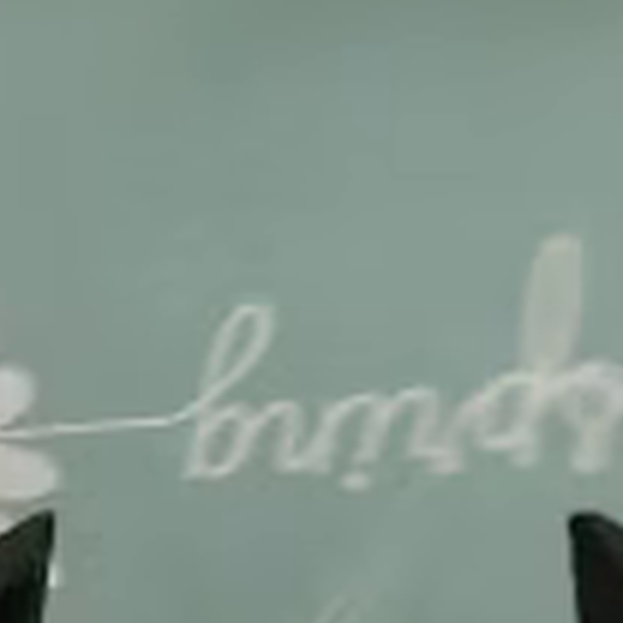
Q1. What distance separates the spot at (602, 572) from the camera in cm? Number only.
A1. 18.2

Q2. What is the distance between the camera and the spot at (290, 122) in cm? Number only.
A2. 28.1

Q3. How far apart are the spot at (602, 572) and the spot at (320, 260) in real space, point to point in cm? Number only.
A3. 12.0

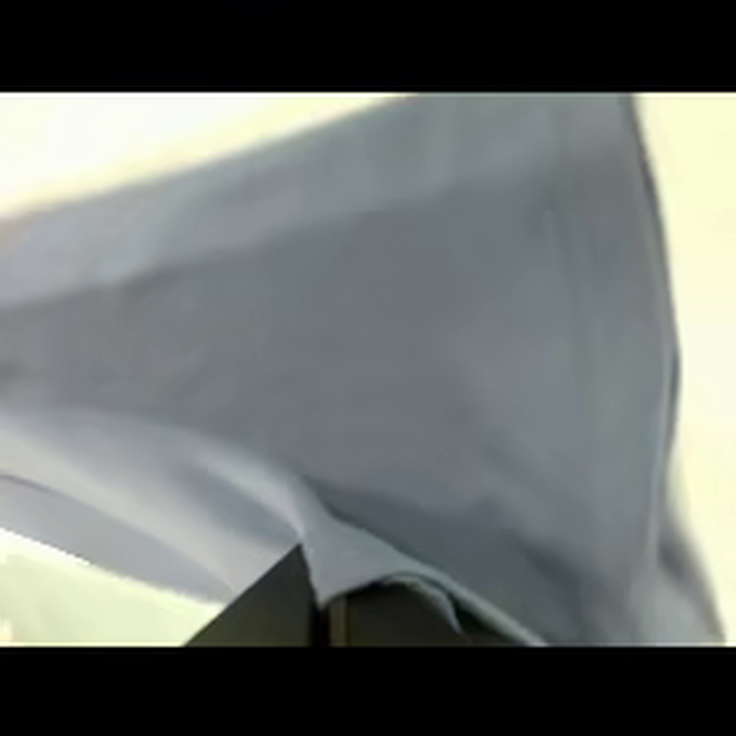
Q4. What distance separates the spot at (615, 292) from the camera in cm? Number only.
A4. 20.4

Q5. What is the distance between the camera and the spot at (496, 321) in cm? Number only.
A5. 22.8

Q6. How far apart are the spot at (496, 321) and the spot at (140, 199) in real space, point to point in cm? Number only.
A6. 16.1

